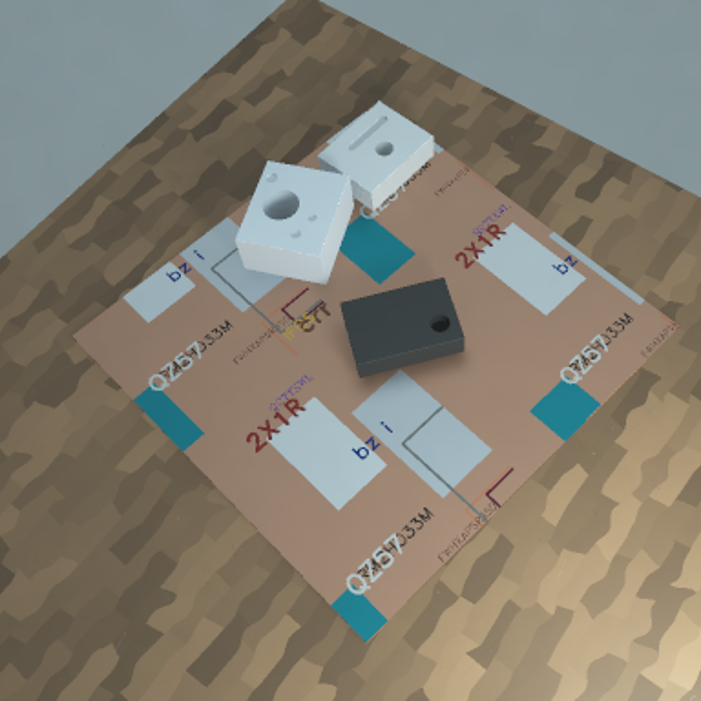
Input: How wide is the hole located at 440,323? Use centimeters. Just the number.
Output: 2.0
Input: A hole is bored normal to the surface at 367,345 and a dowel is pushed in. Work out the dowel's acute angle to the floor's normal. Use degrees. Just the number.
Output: 0
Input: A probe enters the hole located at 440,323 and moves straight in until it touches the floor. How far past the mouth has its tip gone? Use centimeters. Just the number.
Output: 1.4
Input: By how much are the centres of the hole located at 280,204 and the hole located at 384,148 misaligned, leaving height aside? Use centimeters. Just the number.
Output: 13.7
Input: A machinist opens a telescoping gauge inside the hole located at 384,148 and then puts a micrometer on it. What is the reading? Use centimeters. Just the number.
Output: 2.1
